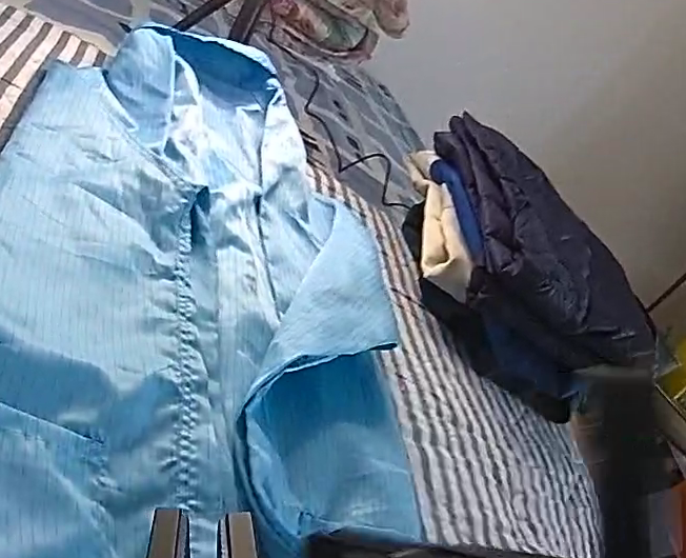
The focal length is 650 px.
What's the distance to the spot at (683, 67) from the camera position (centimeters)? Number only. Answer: 193.8
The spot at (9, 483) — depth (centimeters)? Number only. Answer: 24.6
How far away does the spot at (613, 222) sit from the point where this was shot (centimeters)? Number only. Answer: 233.1
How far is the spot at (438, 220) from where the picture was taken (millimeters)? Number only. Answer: 813
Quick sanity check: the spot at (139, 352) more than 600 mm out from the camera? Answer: no
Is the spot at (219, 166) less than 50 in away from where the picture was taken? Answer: yes
